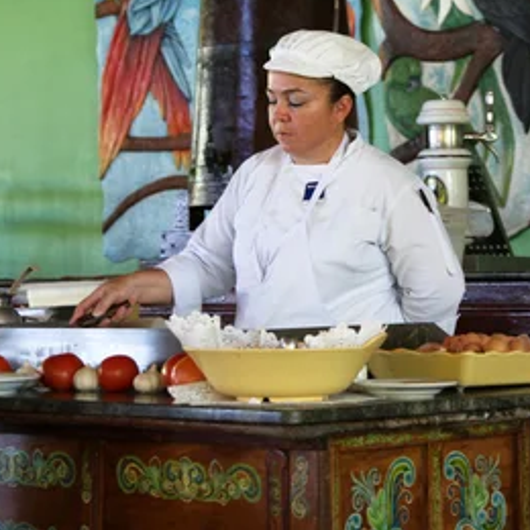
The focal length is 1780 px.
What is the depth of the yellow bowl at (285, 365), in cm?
302.0
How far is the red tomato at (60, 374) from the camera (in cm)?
349.7
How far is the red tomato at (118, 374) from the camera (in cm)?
342.8
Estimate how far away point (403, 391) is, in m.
3.16
